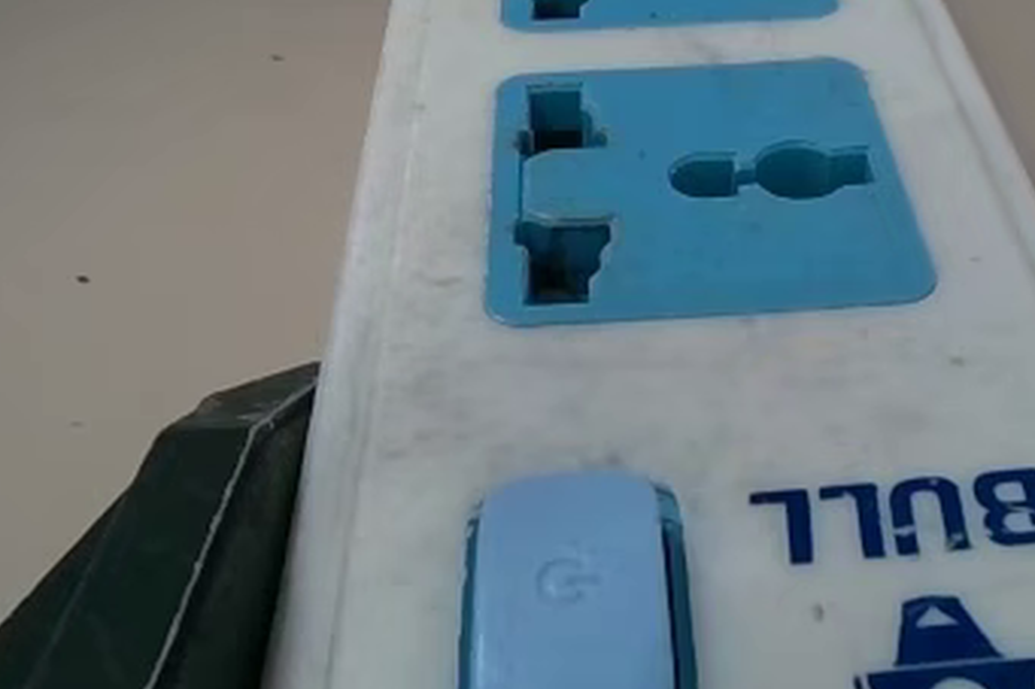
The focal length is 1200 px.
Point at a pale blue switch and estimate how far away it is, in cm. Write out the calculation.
Position in the image: (566, 620)
Edge pixels: (471, 626), (672, 626)
Apparent size = 672 - 471 = 201 px
Actual size ≈ 1.1 cm
Distance = focal length × actual size / apparent size = 1200 × 1.1 / 201 = 6.6 cm
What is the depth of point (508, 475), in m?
0.073
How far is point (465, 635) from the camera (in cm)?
6.6
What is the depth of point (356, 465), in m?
0.074
